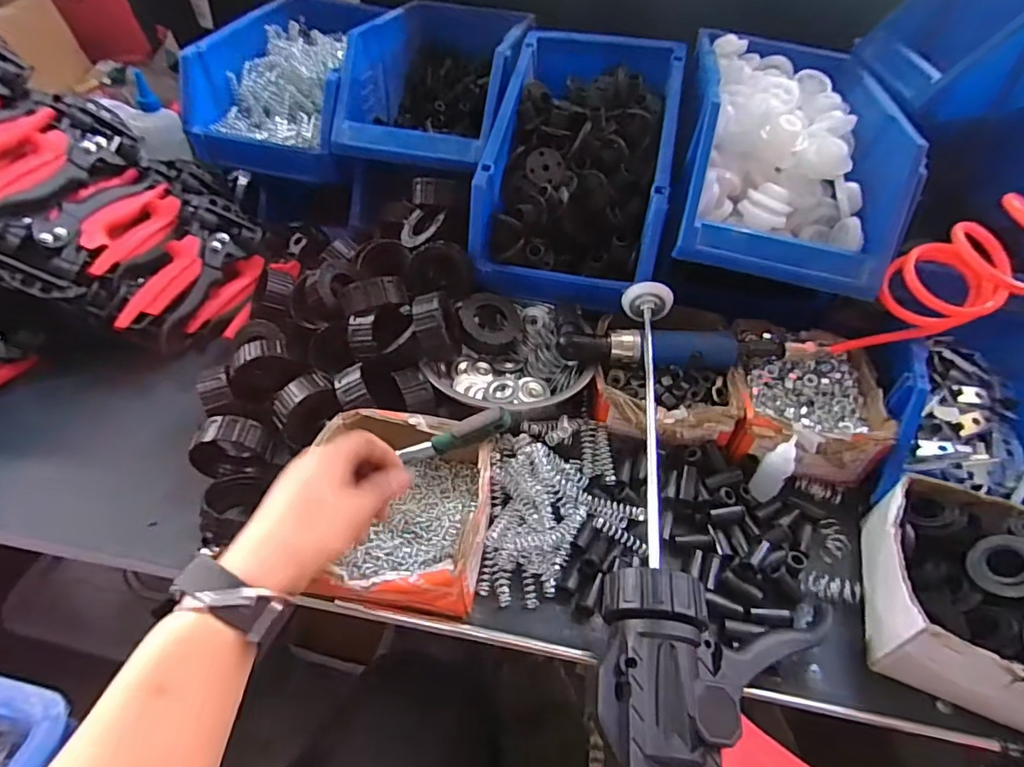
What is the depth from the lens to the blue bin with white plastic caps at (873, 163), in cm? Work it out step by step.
Edge pixels: (686, 145), (921, 189)
True span parallel to the image plane ≈ 26.4 cm
Span in pixels = √((921 - 686)² + (189 - 145)²) = 239 px
Focal length ≈ 510 px
Depth = focal length · true span / span in pixels = 510 · 26.4 / 239 = 56.3 cm
